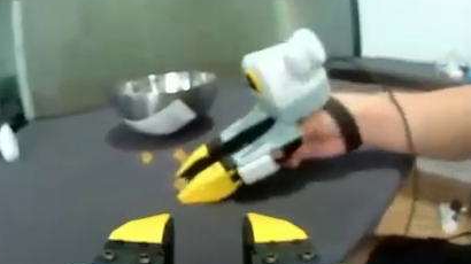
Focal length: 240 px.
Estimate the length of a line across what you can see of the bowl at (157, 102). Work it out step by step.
Real span ≈ 15.9 cm
Edges: (117, 110), (214, 96)
Span in the image = sqrt((214 - 117)^2 + (110 - 96)^2) = 98 px
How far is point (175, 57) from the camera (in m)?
0.794
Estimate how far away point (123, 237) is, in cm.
8.1
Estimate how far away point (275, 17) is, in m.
0.956
